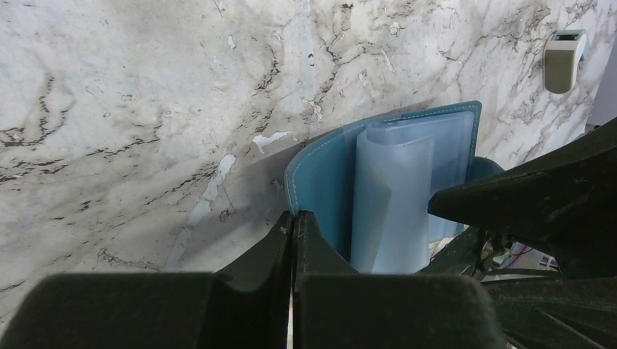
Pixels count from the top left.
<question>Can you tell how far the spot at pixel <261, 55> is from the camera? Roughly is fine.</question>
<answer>roughly 13cm</answer>
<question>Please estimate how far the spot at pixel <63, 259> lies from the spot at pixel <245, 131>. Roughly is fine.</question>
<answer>roughly 8cm</answer>
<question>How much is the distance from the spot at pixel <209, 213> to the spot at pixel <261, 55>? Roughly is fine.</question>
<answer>roughly 7cm</answer>
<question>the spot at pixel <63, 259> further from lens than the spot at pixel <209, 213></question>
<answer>no</answer>
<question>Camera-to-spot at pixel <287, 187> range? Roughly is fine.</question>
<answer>roughly 14cm</answer>
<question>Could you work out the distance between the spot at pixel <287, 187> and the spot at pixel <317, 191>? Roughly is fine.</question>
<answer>roughly 2cm</answer>
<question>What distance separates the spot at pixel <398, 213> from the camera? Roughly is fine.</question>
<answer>roughly 17cm</answer>
